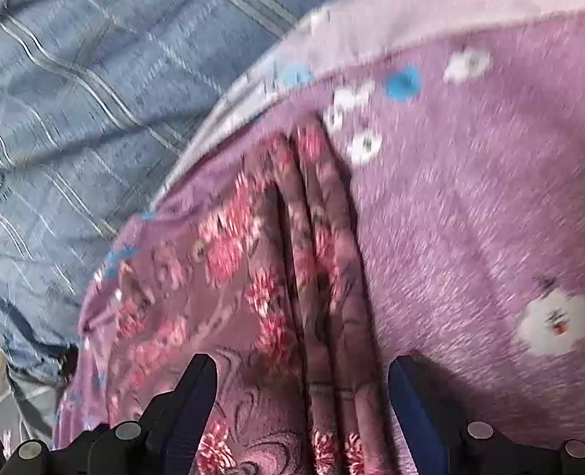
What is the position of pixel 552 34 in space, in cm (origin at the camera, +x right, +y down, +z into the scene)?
(11.6, -9.6, 10.9)

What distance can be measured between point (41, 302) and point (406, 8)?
632mm

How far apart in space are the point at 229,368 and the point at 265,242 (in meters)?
0.060

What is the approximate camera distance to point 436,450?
0.219ft

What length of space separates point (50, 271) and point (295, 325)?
47.1 centimetres

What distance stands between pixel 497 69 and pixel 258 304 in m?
0.149

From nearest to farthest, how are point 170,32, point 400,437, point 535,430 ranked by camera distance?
point 535,430 < point 400,437 < point 170,32

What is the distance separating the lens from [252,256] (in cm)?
16.8

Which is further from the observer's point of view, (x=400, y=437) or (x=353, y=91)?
(x=353, y=91)

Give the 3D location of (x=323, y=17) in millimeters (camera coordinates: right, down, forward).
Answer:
(22, -162, 224)

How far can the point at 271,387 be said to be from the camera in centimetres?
12.4

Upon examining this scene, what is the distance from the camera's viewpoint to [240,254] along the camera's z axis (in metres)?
0.180

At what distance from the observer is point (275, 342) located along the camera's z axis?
13.5cm

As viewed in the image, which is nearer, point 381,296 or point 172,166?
point 381,296

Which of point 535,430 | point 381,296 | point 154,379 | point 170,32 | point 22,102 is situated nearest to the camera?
point 535,430

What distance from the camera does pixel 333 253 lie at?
155 millimetres

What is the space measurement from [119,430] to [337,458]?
0.075 m

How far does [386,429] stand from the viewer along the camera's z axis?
10.9cm

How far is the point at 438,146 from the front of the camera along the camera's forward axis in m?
0.136

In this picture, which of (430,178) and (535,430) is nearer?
(535,430)

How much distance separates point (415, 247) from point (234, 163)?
18.0 cm

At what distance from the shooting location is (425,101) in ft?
0.495

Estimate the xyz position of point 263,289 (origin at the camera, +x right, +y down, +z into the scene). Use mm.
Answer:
(-12, 22, 150)
